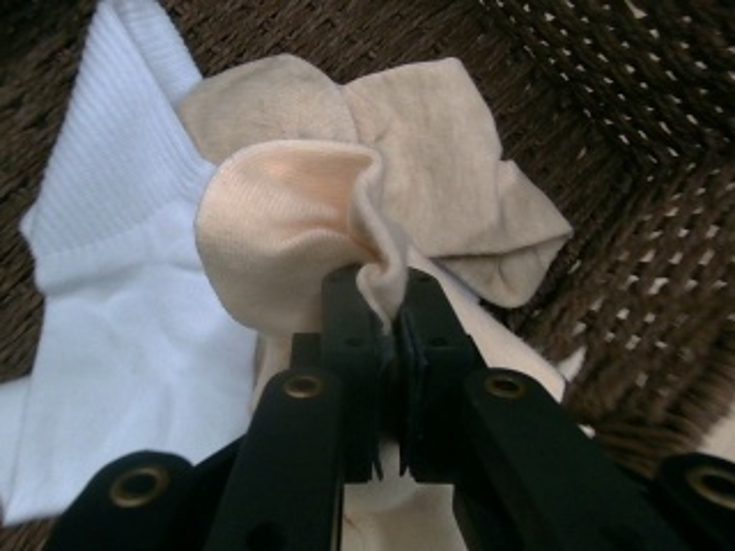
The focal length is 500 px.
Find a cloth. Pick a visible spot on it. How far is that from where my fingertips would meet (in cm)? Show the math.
Where the fingertips would meet: at (371, 308), depth ~ 11.4 cm
Cloth: at (478, 219), depth ~ 20.4 cm
Ahead = object depth - fingertip depth = 20.4 - 11.4 = 9.0 cm
Right of the fingertips ~ 5.2 cm
Down from the fingertips ~ -3.1 cm
Straight-line distance = sqrt(ahead**2 + right**2 + down**2) = sqrt(9.0**2 + 5.2**2 + (-3.1)**2) = 10.8 cm
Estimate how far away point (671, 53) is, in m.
0.199
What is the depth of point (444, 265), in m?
0.211
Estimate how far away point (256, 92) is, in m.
0.186
